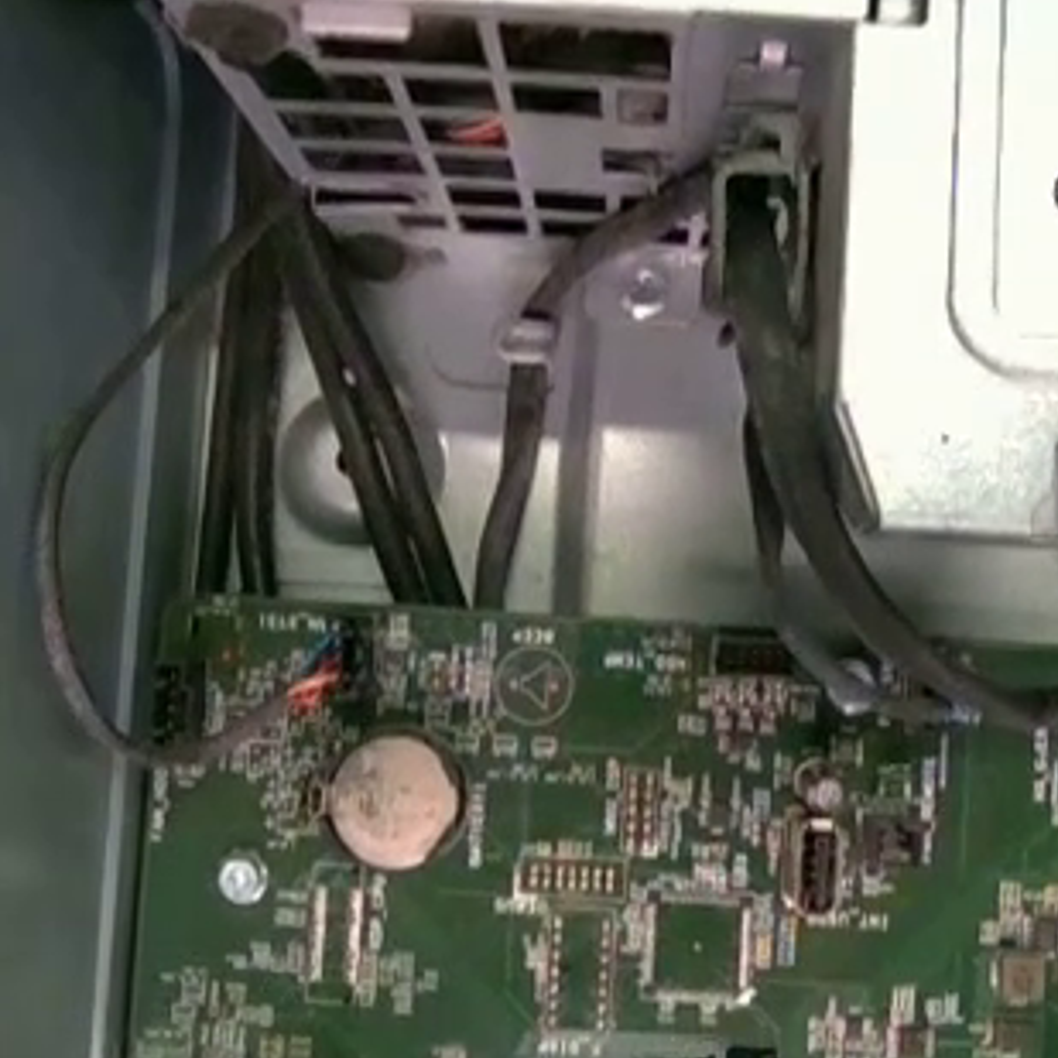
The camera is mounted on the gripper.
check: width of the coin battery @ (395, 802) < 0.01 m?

No

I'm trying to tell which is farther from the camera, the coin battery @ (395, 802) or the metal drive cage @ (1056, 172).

The coin battery

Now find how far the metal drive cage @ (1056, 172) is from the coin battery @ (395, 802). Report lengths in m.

0.13 m

